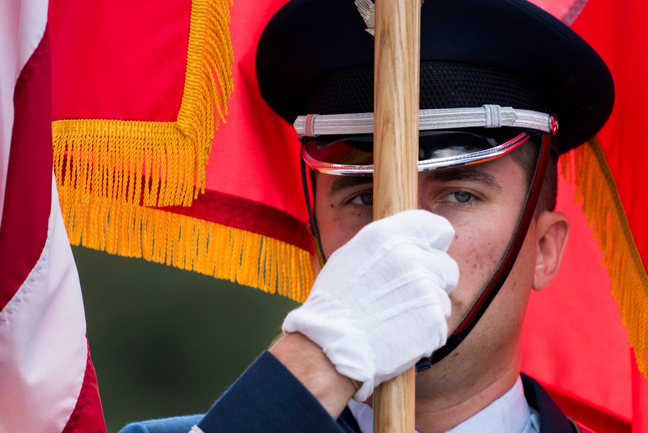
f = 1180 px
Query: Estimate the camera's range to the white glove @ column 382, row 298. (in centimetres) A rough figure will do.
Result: 77 cm
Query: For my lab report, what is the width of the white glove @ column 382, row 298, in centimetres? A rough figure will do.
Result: 12 cm
